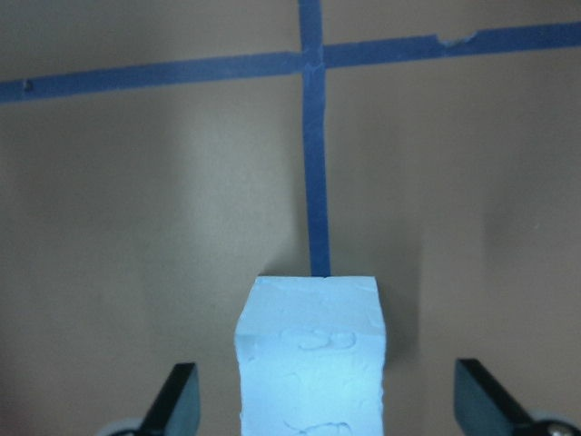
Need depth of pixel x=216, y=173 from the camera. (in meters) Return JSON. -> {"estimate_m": 0.207}
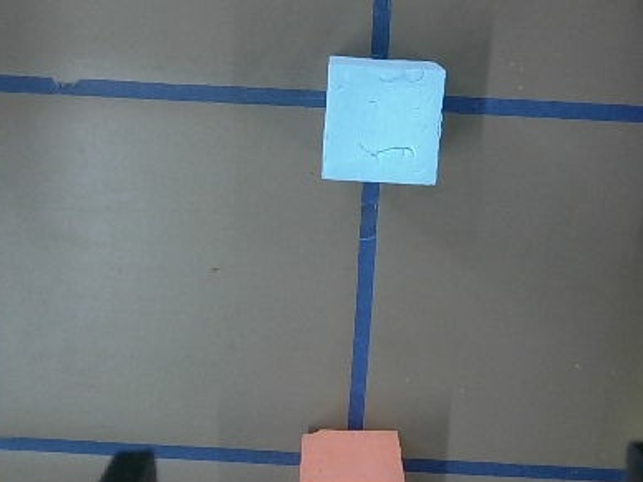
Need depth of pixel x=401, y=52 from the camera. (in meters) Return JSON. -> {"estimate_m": 0.437}
